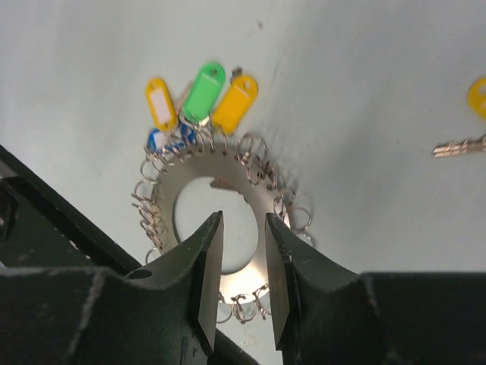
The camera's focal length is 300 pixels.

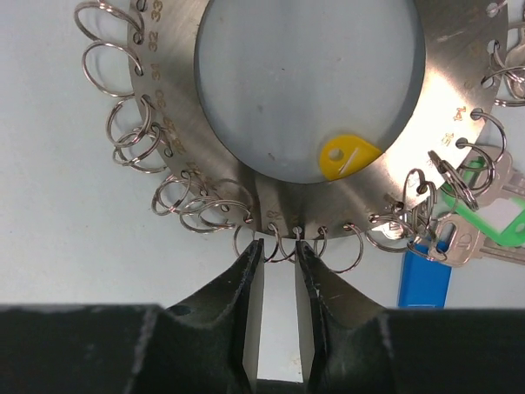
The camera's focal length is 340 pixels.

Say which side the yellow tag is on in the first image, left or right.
right
